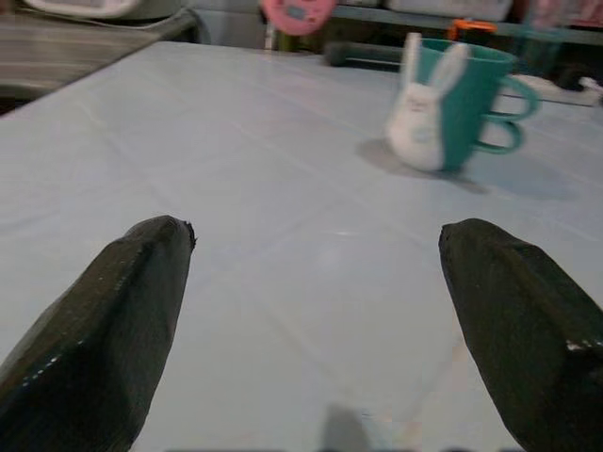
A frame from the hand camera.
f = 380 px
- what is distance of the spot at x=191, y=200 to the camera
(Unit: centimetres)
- It's 24.3 centimetres away.
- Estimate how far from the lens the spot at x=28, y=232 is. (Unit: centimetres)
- That's 20.4 centimetres.
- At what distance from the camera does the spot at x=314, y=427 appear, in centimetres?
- Maybe 12.8 centimetres.
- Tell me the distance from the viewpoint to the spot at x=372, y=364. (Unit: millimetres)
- About 150 millimetres from the camera.
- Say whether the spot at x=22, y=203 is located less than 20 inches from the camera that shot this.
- Yes
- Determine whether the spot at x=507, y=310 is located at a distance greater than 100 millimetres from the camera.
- No
